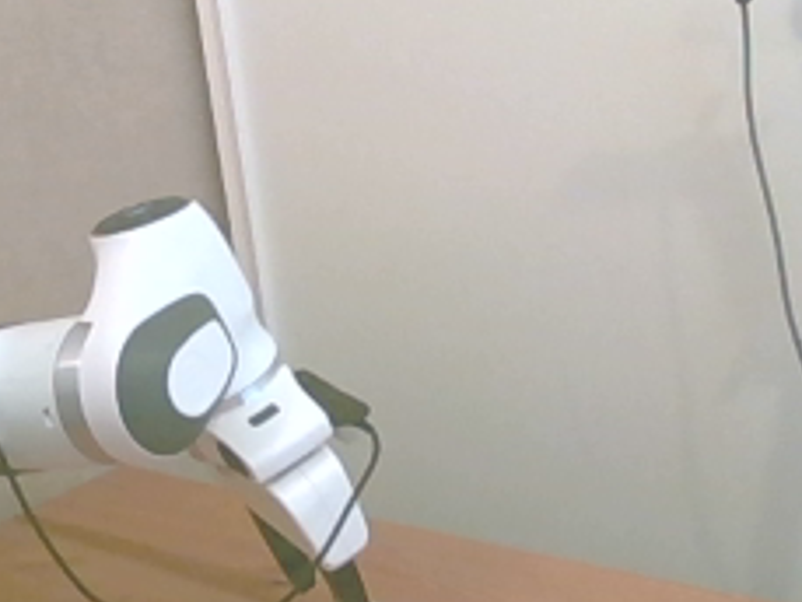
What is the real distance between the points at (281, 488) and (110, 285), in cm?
17.1
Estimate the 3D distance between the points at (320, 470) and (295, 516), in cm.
3.3
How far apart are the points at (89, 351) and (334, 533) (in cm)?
20.6
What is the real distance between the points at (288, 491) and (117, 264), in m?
0.18
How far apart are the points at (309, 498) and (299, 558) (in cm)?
18.3
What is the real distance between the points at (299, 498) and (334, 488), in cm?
2.5
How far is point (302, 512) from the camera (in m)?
0.89
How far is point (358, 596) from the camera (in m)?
0.97
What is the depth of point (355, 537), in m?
0.90
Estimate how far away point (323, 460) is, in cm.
89.5
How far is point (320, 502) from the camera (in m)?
0.89
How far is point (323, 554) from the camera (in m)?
0.90
